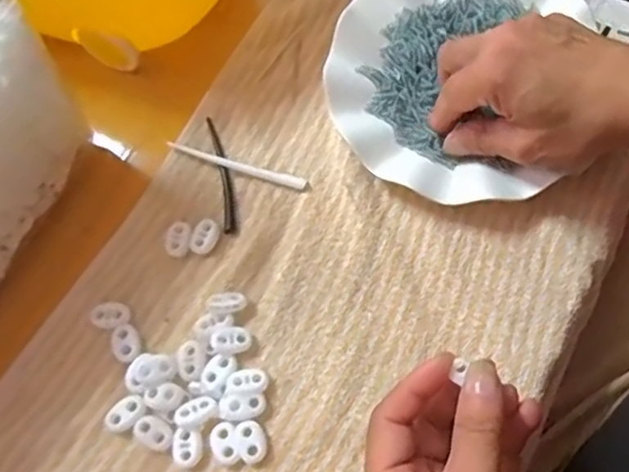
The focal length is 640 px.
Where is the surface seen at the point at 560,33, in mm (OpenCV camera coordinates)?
(134, -111, 330)

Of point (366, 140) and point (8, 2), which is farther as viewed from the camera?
point (366, 140)

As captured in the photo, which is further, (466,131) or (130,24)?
(130,24)

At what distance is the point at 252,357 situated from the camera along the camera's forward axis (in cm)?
37.4

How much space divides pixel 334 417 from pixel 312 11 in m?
0.281

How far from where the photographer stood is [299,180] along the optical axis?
409mm

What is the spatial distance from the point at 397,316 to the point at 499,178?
103 millimetres

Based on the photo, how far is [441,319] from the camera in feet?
1.195

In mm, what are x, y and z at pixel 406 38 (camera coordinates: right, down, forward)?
(63, -134, 427)

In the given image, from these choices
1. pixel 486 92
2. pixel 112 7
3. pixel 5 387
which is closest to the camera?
pixel 486 92

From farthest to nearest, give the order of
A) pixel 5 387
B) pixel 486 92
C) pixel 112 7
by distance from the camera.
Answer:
pixel 112 7
pixel 5 387
pixel 486 92

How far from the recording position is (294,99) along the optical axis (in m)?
0.440

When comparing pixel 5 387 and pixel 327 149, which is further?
pixel 327 149

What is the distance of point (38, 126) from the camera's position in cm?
39.0

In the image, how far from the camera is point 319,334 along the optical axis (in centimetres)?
37.4

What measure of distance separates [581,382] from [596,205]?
142 mm

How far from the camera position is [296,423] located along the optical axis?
14.05 inches

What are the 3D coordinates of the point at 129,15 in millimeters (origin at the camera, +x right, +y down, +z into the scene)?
(-112, -137, 423)

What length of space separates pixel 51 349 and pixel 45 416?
3.6 centimetres

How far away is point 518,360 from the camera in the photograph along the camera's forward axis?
1.135ft

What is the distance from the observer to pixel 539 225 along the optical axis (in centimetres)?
37.3

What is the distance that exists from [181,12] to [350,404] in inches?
10.51
